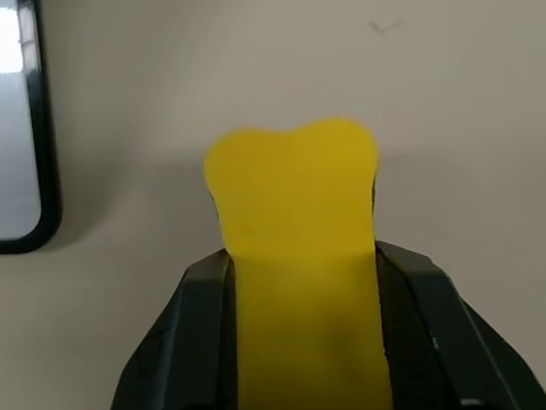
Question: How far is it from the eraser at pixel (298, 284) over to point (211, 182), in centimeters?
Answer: 2.6 cm

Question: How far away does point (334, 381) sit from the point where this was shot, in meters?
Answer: 0.086 m

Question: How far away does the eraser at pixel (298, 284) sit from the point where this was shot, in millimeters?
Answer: 89 mm

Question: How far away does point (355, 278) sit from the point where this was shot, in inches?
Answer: 3.5 in

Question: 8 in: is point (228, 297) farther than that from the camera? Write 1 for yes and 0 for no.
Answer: 0

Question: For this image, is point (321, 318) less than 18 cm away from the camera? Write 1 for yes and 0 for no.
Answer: 1

